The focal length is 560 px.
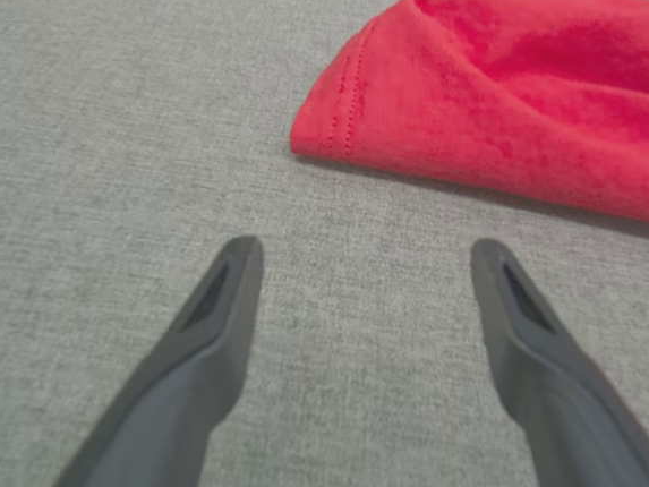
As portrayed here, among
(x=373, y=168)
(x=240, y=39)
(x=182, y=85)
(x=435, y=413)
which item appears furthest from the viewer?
(x=240, y=39)

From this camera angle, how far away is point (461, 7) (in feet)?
0.587

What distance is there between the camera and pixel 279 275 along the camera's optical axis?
14.8 centimetres

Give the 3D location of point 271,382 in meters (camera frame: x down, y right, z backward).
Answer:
(0.032, -0.012, -0.131)

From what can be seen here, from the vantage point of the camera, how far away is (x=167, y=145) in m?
0.177

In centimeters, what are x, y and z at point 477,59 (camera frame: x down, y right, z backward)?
(-6.1, 5.0, -17.6)

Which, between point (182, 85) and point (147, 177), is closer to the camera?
point (147, 177)

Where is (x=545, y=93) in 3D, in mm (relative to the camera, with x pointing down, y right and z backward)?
(-49, 72, -173)

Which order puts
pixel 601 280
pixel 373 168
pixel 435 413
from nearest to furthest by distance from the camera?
pixel 435 413 < pixel 601 280 < pixel 373 168

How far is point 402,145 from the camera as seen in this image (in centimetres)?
16.4

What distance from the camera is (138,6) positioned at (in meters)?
0.233

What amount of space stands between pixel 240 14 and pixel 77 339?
6.16 inches

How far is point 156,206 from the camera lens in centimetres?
16.0

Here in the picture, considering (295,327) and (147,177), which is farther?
(147,177)

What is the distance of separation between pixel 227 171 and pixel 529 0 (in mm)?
114

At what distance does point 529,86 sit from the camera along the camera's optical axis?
0.573ft

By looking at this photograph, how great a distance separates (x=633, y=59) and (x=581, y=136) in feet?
0.129

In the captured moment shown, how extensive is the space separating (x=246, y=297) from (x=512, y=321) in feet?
0.140

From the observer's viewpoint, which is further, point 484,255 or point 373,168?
point 373,168

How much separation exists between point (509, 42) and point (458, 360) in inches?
4.20

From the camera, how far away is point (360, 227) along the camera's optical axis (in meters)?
0.159

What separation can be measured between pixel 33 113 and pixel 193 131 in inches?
2.01

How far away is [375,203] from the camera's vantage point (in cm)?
16.5
